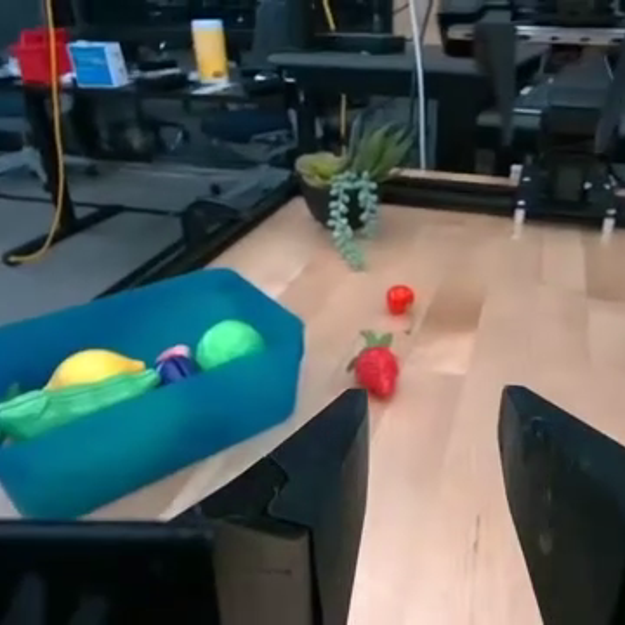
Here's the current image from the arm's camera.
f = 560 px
Input: How close are the fingertips to the small red fruit at [400, 299], distance-wise? (Unit: centimeters)
Output: Around 38.4 cm.
